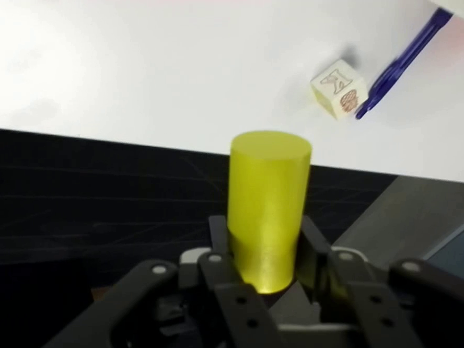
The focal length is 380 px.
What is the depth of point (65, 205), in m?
1.480
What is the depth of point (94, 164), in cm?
139.0
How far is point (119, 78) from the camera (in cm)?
25.3
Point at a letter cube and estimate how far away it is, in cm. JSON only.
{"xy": [339, 88], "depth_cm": 31.0}
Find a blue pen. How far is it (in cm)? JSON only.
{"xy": [403, 60], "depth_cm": 33.9}
